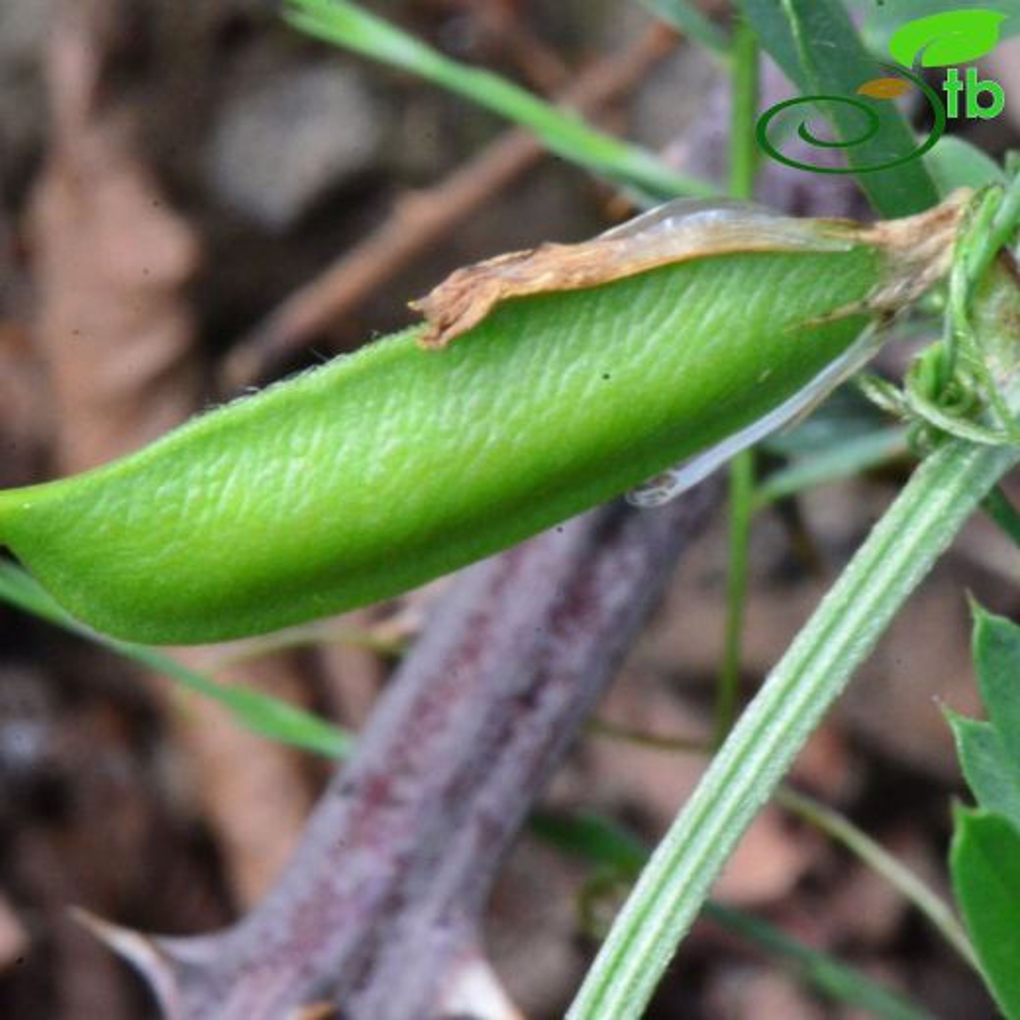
> Compute the real length of the brown dried plant debris.
1.4 cm
> Can I get the width of the purple-brown stem at pixel (436,787)?
0.6 cm
> distance the brown dried plant debris at pixel (691,244) and the green grass blade at pixel (742,924)
[A] 1.9 cm
[B] 3.4 cm
[B] 3.4 cm
